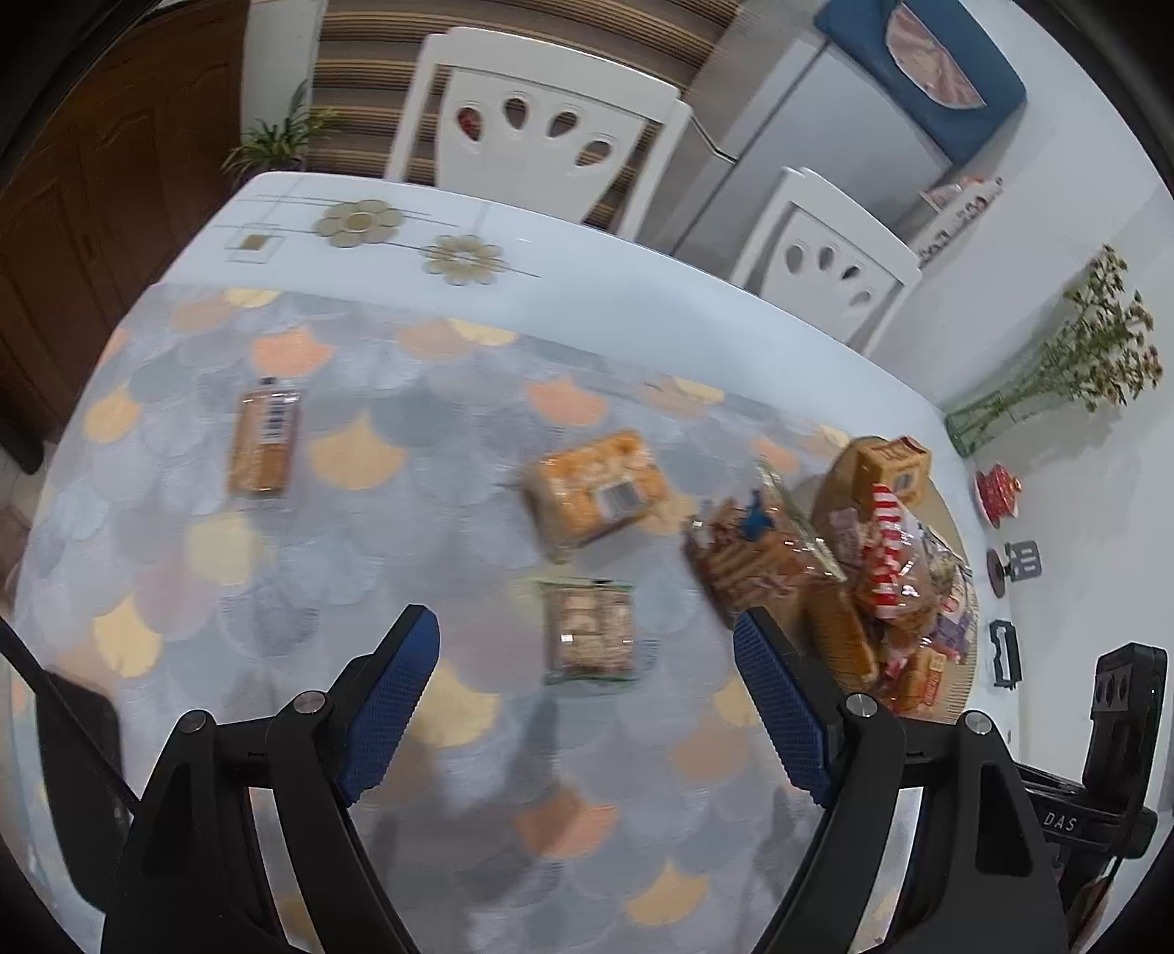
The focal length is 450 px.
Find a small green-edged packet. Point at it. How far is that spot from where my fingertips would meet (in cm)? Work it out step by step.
Where the fingertips would meet: at (581, 608), depth ≈ 13.1 cm
Small green-edged packet: at (591, 635), depth ≈ 23.4 cm
Forward = object depth − fingertip depth = 23.4 − 13.1 = 10.3 cm
Right of the fingertips ≈ 0.5 cm
Down from the fingertips ≈ 4.2 cm
Straight-line distance = √(forward² + right² + down²) = √(10.3² + 0.5² + 4.2²) = 11.1 cm
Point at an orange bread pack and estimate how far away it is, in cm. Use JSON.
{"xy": [599, 488], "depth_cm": 25.3}
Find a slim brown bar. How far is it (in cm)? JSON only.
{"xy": [265, 440], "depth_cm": 20.9}
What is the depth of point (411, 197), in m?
0.371
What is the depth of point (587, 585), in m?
0.247
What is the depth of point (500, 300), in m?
0.348
